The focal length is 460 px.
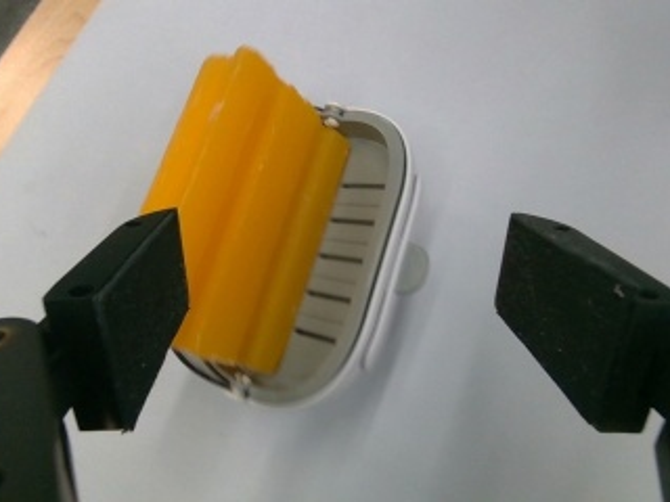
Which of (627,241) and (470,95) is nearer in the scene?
(627,241)

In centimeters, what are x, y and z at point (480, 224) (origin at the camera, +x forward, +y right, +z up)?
(23.4, 7.3, 1.3)

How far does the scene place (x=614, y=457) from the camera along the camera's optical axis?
0.21 meters

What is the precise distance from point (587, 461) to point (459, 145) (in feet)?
0.53

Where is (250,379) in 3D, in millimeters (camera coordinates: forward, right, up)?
(183, -35, -52)

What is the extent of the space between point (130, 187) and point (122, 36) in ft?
0.35

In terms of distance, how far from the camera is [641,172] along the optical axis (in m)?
0.24

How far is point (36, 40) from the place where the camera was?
0.31 meters

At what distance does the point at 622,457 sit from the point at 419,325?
104mm

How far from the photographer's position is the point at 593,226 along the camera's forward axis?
0.23 meters

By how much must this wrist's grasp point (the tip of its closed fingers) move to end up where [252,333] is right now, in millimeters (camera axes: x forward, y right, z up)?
(78, -33, -39)

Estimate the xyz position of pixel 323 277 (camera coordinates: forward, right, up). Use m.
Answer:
(0.201, -0.005, -0.012)

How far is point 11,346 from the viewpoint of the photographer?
65 mm

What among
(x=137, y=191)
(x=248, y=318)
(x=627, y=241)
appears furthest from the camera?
(x=137, y=191)

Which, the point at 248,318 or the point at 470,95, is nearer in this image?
the point at 248,318

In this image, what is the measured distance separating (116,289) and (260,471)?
167mm

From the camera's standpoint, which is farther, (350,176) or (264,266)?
(350,176)

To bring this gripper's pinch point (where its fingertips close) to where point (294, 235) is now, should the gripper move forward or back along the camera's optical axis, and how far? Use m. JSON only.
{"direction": "forward", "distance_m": 0.090}

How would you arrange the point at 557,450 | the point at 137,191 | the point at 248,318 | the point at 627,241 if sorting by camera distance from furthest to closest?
the point at 137,191
the point at 627,241
the point at 557,450
the point at 248,318

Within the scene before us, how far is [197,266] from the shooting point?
0.564ft

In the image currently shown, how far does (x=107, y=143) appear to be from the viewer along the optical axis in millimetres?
259

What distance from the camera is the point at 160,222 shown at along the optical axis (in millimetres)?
95

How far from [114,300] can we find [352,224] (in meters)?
0.14

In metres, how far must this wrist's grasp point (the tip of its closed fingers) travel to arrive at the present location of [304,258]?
0.09

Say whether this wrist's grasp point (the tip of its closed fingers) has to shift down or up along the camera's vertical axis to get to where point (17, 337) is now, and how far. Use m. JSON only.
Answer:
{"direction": "down", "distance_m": 0.018}

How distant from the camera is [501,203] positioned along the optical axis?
9.31 inches

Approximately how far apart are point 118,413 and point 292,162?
14.0 centimetres
